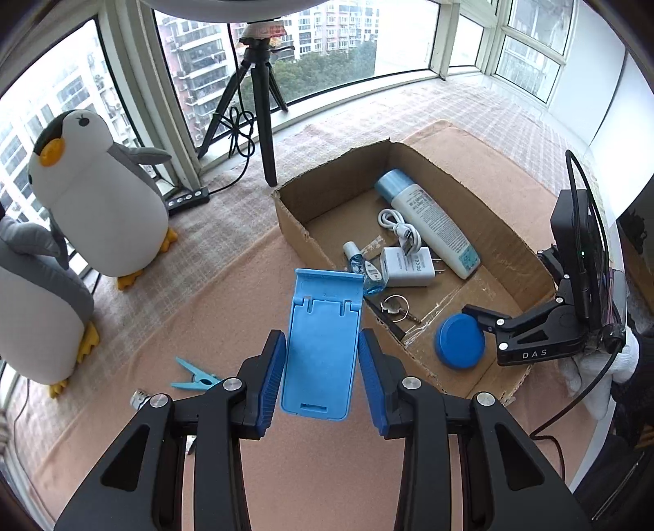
Let me know the depth of the point at (462, 261). I need it in centimetres.

21.5 centimeters

Kindly provide the distance between the point at (462, 261) and the point at (518, 340). I need it in centimetres.

10.2 centimeters

What is the distance between the point at (419, 104) and the point at (262, 398), measured point to point (centimetres)?

59.7 centimeters

Which is closer: the point at (518, 340), the point at (199, 338)?

the point at (518, 340)

Is it the point at (262, 398) or the point at (419, 104) that's farther from the camera?

the point at (419, 104)

What's the range from the camera to the point at (170, 283) (centimetres)?

23.1 centimeters

How far does the camera sit from the point at (445, 355) (centimetres)?

17.5 centimeters

